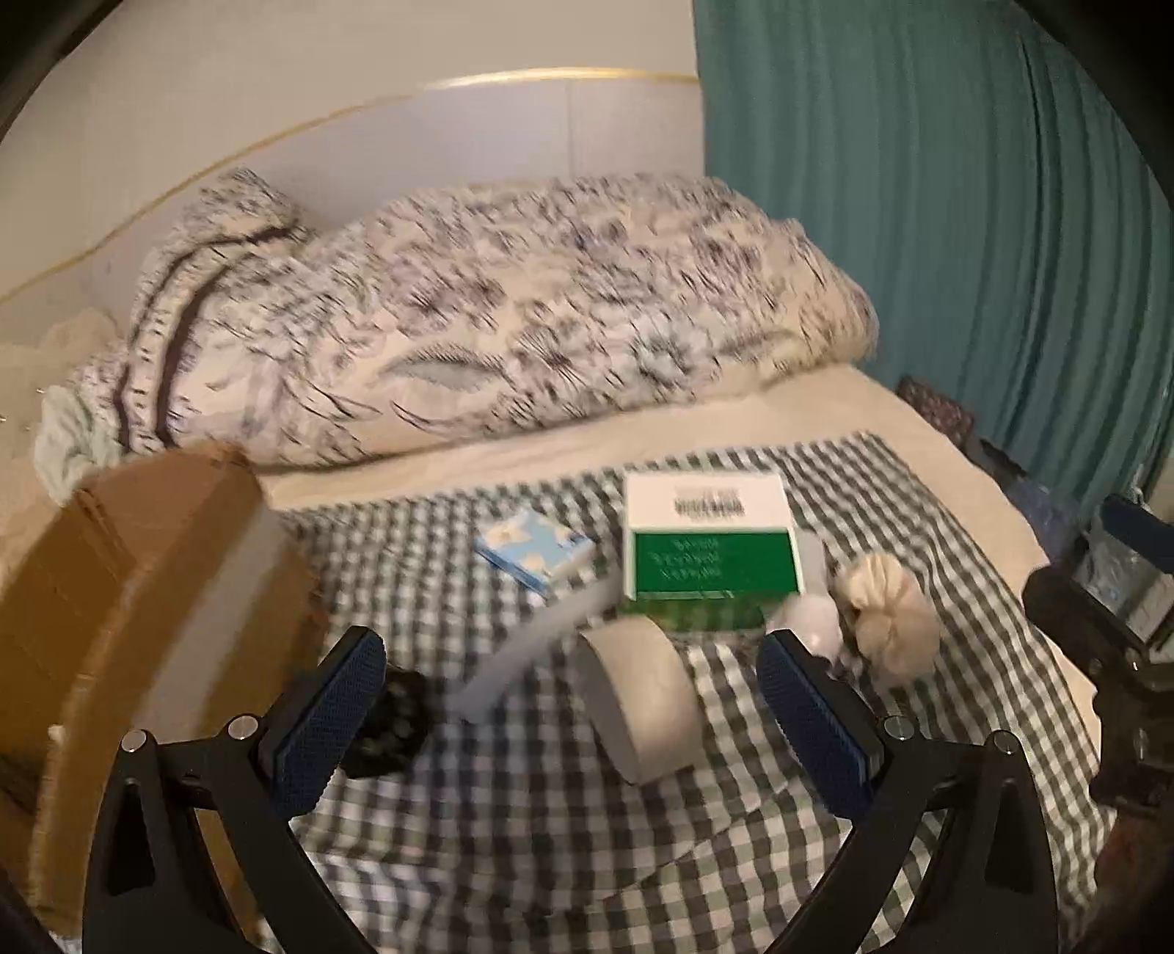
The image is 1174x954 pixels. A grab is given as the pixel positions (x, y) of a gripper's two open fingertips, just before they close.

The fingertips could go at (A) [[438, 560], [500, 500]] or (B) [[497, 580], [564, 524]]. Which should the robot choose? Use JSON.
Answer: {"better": "B", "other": "misses"}

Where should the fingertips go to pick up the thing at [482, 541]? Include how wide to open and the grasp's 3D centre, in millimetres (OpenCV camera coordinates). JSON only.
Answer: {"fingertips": [[487, 585], [587, 529]], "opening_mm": 87, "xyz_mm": [-21, 38, 326]}

